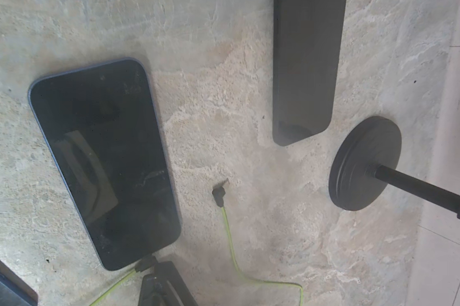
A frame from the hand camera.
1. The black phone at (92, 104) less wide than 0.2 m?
yes
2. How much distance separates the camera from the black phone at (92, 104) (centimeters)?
Maybe 17.6 cm.
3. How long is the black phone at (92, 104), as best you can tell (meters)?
About 0.144 m.
